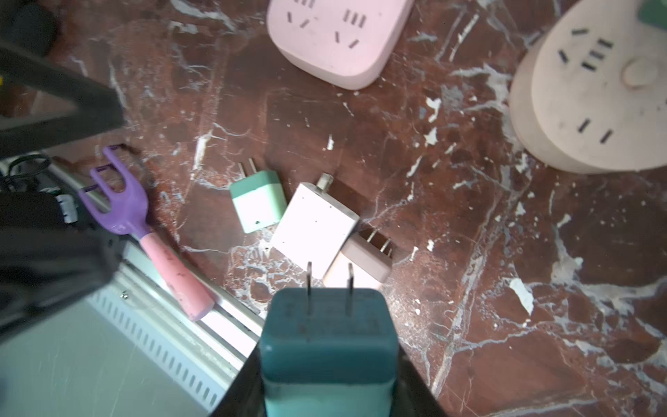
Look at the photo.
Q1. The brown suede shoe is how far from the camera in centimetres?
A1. I don't see the brown suede shoe anywhere in the frame.

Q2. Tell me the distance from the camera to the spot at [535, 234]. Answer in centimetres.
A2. 17.5 cm.

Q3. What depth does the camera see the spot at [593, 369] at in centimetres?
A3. 17.3 cm.

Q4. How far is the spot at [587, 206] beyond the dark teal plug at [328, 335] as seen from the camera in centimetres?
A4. 9.9 cm.

